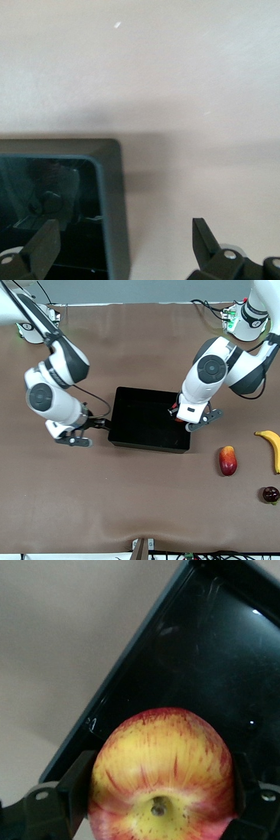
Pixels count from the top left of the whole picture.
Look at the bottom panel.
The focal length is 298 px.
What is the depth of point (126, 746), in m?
0.129
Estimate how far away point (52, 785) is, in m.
0.121
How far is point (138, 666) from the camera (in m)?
0.314
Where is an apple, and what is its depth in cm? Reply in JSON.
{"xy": [161, 778], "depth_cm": 12.3}
